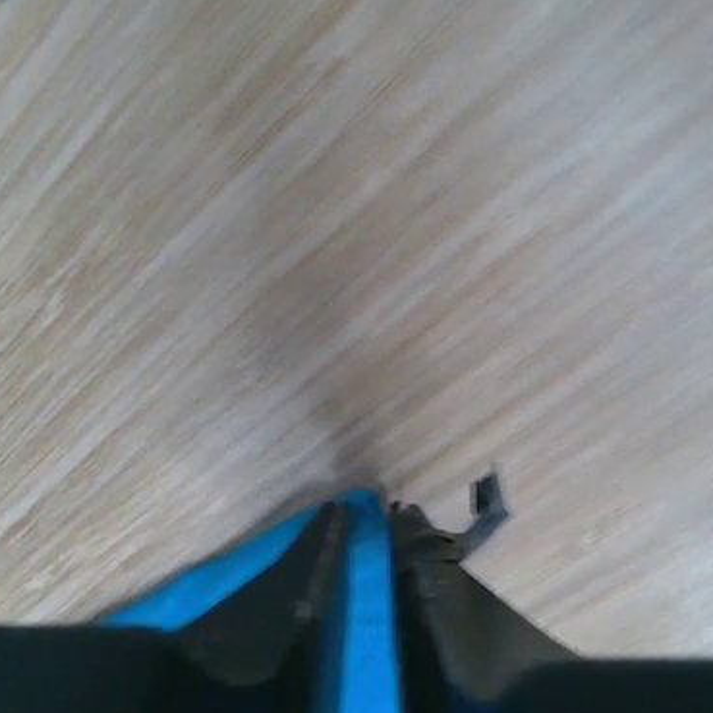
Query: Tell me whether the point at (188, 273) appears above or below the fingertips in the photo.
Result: above
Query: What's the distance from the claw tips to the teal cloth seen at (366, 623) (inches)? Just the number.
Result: 1.2
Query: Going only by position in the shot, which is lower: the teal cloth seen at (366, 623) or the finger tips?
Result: the teal cloth seen at (366, 623)
